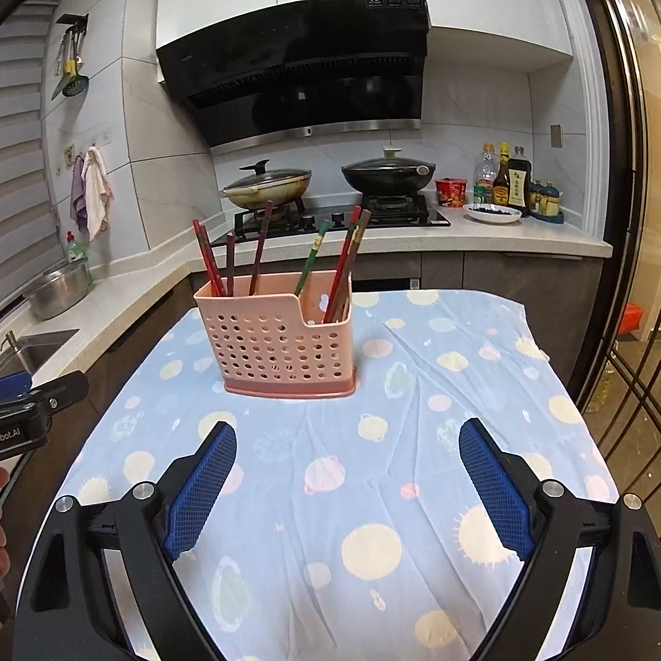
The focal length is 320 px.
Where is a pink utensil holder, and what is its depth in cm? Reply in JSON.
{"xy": [271, 342], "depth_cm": 35.8}
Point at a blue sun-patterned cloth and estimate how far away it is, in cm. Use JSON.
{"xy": [347, 538], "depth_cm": 24.0}
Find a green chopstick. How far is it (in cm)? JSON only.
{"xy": [319, 239], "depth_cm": 35.7}
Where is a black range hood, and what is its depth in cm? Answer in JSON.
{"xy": [333, 83], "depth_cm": 86.2}
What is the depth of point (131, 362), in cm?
60.6
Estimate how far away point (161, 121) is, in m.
0.757
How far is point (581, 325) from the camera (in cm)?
88.0
